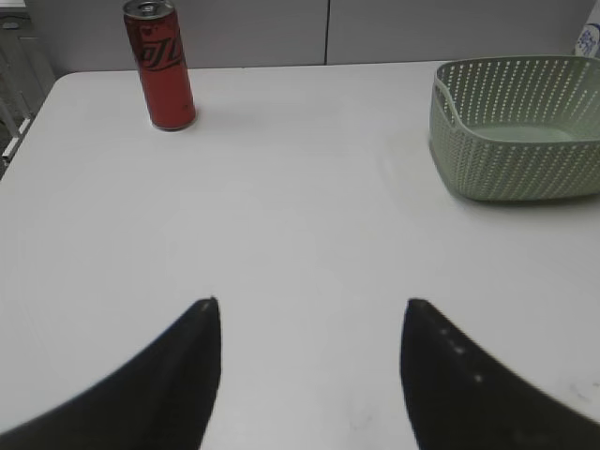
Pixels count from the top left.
Query: How do I reposition the tool tip sideways and up or down so it's aimed at the red drink can?
[A] 0.16 meters to the right; 0.04 meters down
[B] 0.16 meters to the right; 0.04 meters up
[C] 0.16 meters to the left; 0.04 meters down
[D] 0.16 meters to the left; 0.04 meters up
Result: [D] 0.16 meters to the left; 0.04 meters up
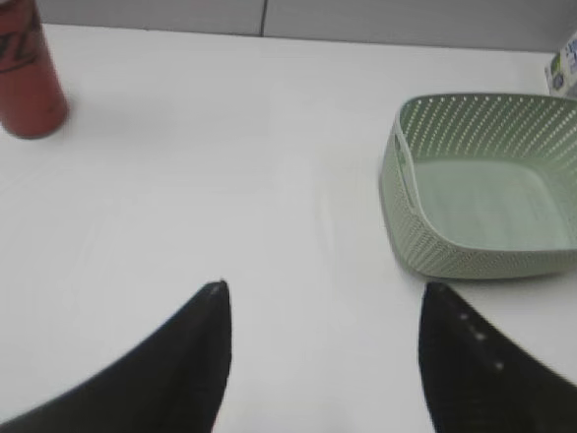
Query: How do I reposition the tool tip sideways and up or down so it's aimed at the red can?
[A] 0.21 meters to the right; 0.04 meters down
[B] 0.21 meters to the left; 0.04 meters up
[C] 0.21 meters to the right; 0.04 meters up
[D] 0.21 meters to the left; 0.04 meters down
Result: [B] 0.21 meters to the left; 0.04 meters up
